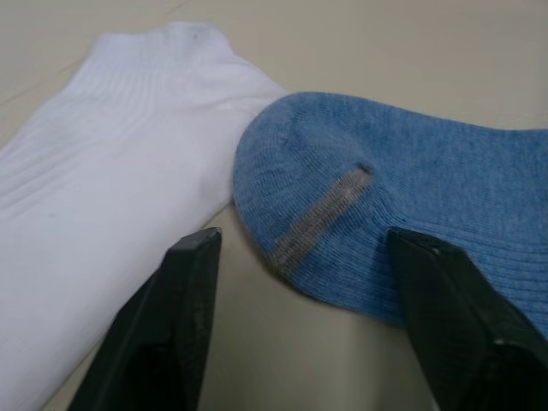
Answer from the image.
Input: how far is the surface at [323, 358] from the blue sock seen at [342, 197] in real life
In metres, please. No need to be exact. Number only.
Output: 0.05
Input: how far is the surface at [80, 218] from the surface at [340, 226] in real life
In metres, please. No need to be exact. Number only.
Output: 0.07
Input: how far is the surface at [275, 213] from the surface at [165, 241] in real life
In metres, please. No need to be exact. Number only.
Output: 0.03
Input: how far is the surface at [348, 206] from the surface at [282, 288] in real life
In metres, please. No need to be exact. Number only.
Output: 0.03
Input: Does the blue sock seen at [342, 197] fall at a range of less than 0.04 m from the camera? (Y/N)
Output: N
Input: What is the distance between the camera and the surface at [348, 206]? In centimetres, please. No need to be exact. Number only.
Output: 9
